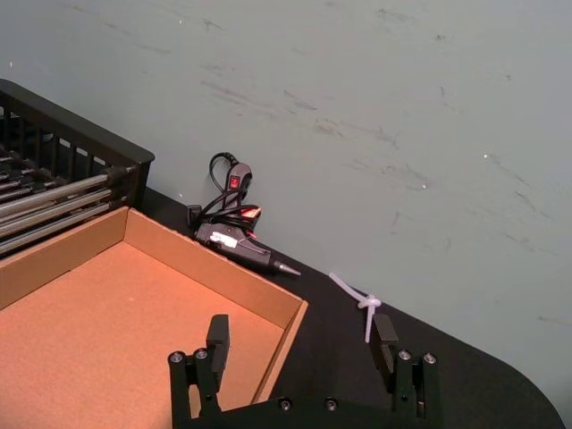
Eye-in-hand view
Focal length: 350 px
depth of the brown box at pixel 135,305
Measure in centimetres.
29.8

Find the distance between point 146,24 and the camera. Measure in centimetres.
40.1

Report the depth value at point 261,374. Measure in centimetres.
28.4

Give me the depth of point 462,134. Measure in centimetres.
33.5

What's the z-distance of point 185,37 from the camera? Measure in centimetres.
39.1

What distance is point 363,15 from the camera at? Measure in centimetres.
32.7

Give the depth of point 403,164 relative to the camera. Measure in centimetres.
36.2

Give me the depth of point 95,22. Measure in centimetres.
42.2

